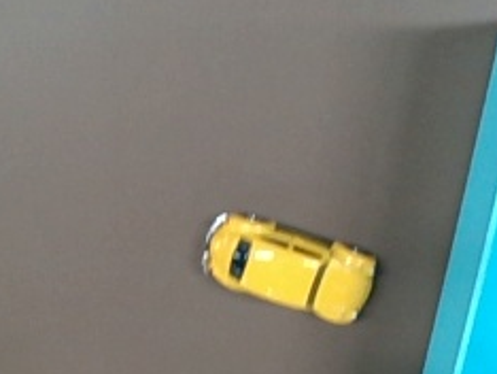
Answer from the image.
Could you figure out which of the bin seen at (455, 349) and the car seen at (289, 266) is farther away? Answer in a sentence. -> Of the bin seen at (455, 349) and the car seen at (289, 266), the more distant from the viewpoint is the car.
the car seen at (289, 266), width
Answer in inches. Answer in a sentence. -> Side to side, the width of the car seen at (289, 266) is about 1.8 in.
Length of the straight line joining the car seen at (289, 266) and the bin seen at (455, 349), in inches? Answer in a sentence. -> In the real scene, the car seen at (289, 266) and the bin seen at (455, 349) are separated by 4.7 in, point to point.
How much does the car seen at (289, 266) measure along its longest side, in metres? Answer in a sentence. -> The estimated length of the car seen at (289, 266) is 0.107 m.
